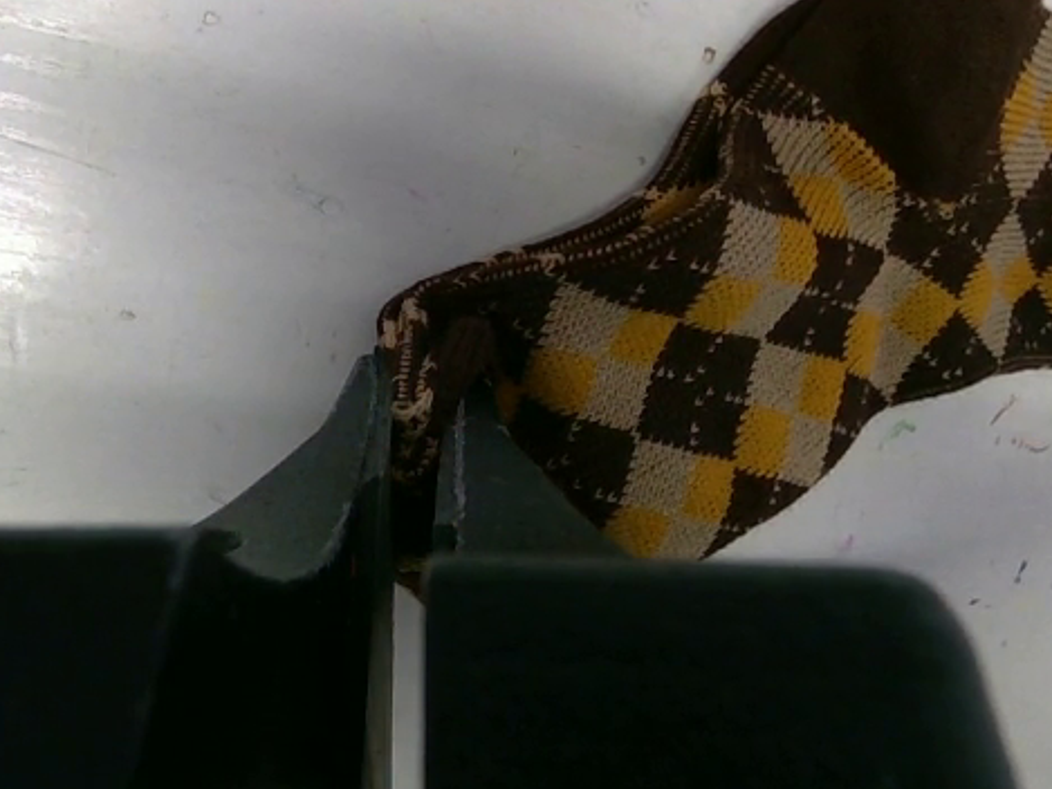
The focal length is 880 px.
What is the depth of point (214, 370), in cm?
14.7
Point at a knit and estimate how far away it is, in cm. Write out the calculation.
Pixel: (923, 193)
Edge pixels: (711, 81), (853, 440)
Span in the image = sqrt((853 - 711)^2 + (440 - 81)^2) = 386 px
True span: about 7.7 cm
Distance = focal length * true span / span in the image = 880 * 7.7 / 386 = 17.6 cm
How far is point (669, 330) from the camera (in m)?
0.154
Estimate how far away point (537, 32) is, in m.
0.149
